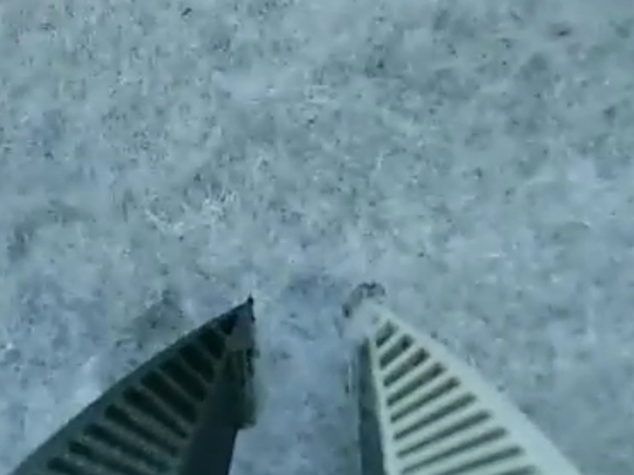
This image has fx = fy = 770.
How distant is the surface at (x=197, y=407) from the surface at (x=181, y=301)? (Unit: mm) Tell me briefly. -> About 39 mm, straight-line.
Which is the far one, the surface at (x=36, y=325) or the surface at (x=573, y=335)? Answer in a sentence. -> The surface at (x=36, y=325) is more distant.
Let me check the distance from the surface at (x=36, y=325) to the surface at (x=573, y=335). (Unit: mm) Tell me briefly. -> Approximately 100 mm.
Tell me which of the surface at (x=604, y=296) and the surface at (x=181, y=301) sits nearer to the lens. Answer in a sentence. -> The surface at (x=604, y=296) is the nearer one.
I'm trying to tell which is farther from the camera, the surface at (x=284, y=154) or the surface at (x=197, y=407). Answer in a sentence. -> The surface at (x=284, y=154) is more distant.
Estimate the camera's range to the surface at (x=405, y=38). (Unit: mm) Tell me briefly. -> Maybe 124 mm.
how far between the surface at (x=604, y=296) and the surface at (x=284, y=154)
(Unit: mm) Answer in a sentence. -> I get 55 mm.
